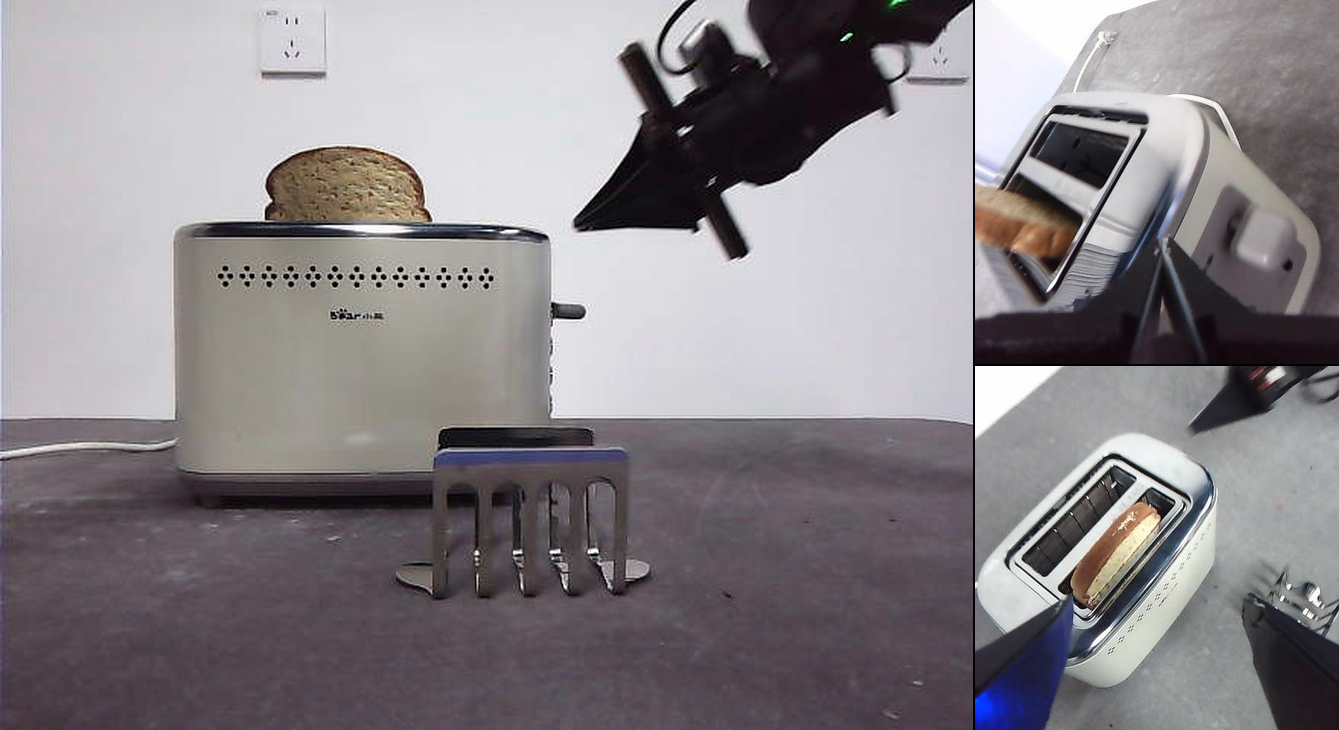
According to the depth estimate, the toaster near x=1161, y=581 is thirty-six centimetres from the camera.
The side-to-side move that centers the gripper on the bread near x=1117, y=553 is four centimetres left.
